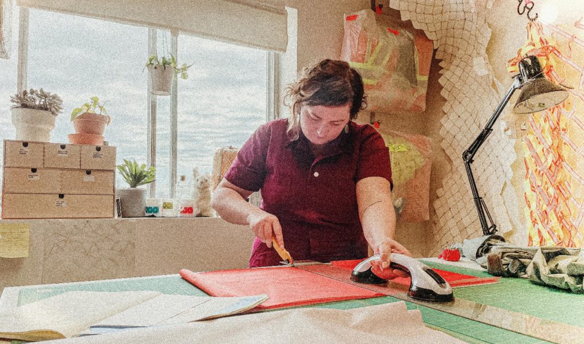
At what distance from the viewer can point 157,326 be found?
0.59 m

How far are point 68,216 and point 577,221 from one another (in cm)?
230

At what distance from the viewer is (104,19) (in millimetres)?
2209

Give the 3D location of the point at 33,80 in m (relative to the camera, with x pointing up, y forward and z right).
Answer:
(0.49, 2.29, -1.38)

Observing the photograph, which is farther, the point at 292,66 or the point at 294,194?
the point at 292,66

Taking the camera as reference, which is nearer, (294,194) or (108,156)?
(294,194)

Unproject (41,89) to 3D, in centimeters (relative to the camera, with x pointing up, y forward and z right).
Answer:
(39, 203, -119)

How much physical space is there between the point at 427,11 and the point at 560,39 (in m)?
0.81

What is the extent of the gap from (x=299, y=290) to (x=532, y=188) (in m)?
1.76

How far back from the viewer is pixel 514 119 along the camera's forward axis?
2123 millimetres

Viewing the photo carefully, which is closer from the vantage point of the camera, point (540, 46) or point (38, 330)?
point (38, 330)

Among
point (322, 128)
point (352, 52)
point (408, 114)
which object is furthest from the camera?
point (408, 114)

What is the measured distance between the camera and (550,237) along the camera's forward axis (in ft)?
6.64

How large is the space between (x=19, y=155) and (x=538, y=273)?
2000mm

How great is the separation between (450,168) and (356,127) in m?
1.52

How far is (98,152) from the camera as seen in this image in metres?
2.03

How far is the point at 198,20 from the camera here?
2.41 metres

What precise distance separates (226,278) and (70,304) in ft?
1.21

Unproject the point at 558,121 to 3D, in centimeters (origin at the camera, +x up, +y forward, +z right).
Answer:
(24, 204, 127)

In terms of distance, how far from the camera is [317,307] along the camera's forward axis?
30.5 inches

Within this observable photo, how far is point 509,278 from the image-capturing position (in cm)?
111

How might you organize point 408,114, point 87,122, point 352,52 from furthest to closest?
point 408,114, point 352,52, point 87,122

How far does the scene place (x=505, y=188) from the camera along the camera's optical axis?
239 cm
